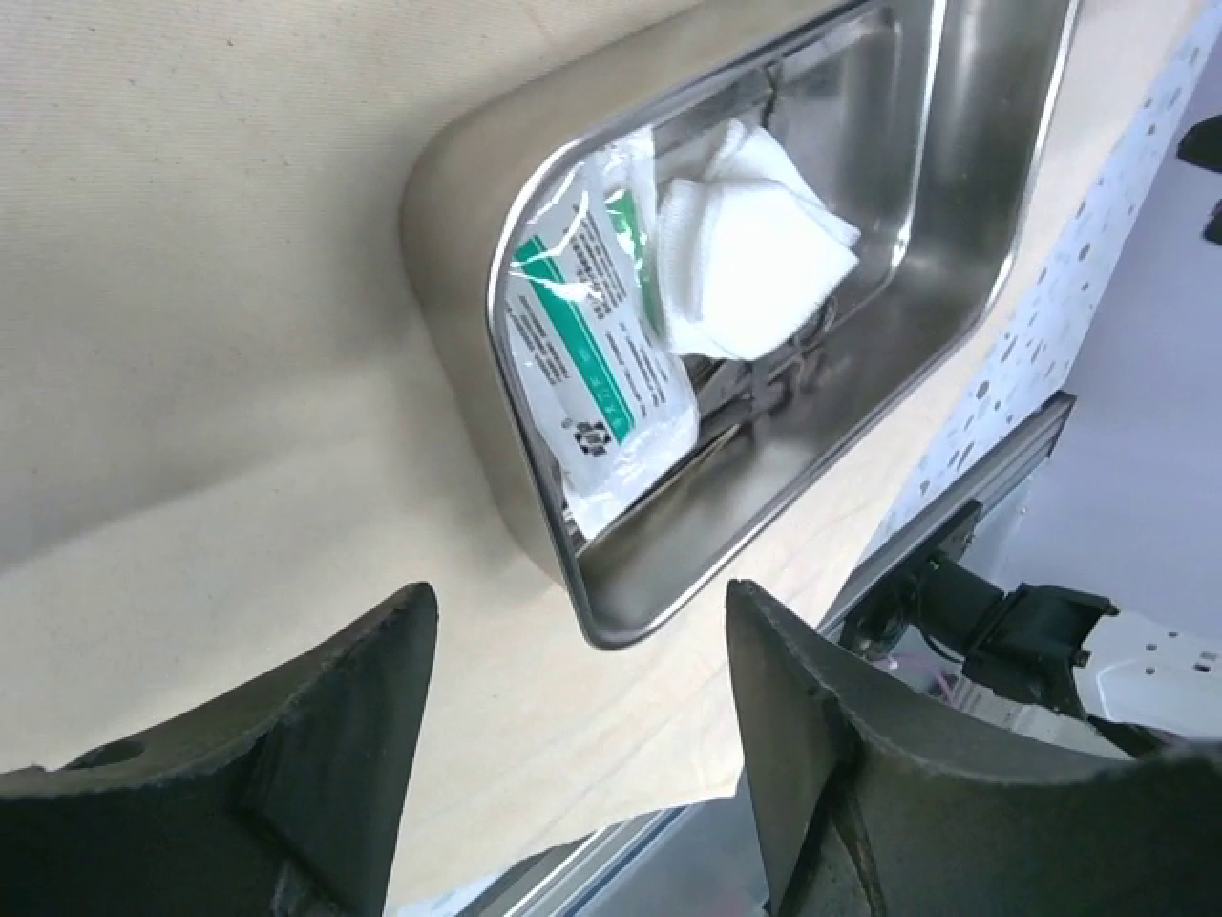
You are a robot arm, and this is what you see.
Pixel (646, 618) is 4 cm above the work surface.
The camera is 15 cm above the work surface.
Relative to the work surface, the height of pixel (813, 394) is 2 cm.
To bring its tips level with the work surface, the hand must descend 7 cm.
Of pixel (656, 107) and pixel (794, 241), pixel (794, 241) is lower.
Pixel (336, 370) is 0 cm above the work surface.
